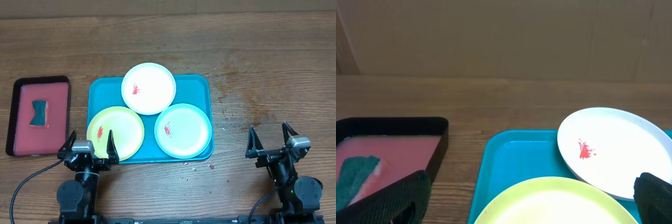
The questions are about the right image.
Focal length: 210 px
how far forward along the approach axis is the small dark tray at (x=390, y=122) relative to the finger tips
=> 23.7 cm
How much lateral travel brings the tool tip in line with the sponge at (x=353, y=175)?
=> left: 22.5 cm
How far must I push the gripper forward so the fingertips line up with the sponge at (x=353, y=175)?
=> 12.8 cm
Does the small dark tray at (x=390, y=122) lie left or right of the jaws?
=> left
